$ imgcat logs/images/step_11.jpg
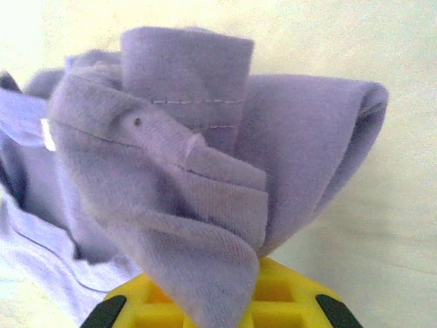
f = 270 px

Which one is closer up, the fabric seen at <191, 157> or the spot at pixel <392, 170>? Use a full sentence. Between the fabric seen at <191, 157> and the spot at pixel <392, 170>, the one that comes first in depth is the fabric seen at <191, 157>.
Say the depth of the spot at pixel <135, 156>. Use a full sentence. The depth of the spot at pixel <135, 156> is 6.8 centimetres.
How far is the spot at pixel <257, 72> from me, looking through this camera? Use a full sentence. The estimated depth of the spot at pixel <257, 72> from the camera is 15.7 centimetres.
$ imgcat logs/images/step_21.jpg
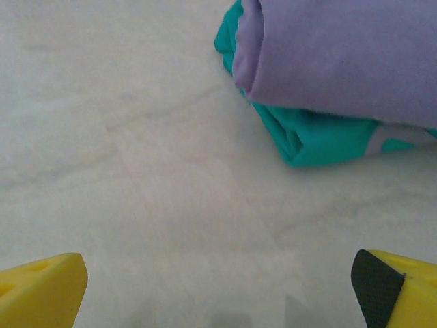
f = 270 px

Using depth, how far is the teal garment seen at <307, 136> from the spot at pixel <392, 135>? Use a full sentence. The vector from the teal garment seen at <307, 136> to the spot at pixel <392, 135> has a length of 5.6 centimetres.
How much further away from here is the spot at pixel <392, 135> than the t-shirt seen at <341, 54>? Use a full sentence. From the camera, the spot at pixel <392, 135> is more distant than the t-shirt seen at <341, 54> by 3.6 centimetres.
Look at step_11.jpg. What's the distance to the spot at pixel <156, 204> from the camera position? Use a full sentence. The z-distance from the camera to the spot at pixel <156, 204> is 6.7 centimetres.
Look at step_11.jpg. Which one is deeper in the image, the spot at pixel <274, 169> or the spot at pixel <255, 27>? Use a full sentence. Between the spot at pixel <255, 27> and the spot at pixel <274, 169>, the greater distance from the camera belongs to the spot at pixel <255, 27>.
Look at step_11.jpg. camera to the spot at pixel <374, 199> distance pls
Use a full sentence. The camera is separated from the spot at pixel <374, 199> by 13.3 centimetres.
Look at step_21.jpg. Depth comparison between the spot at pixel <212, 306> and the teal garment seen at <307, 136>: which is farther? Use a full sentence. Between the spot at pixel <212, 306> and the teal garment seen at <307, 136>, the more distant from the lens is the teal garment seen at <307, 136>.
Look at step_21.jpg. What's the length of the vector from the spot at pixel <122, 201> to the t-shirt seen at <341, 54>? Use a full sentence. Going straight from the spot at pixel <122, 201> to the t-shirt seen at <341, 54> covers 14.3 centimetres.
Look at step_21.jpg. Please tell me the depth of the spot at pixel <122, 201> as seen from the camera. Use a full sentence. The distance between the camera and the spot at pixel <122, 201> comes out to 16.3 centimetres.
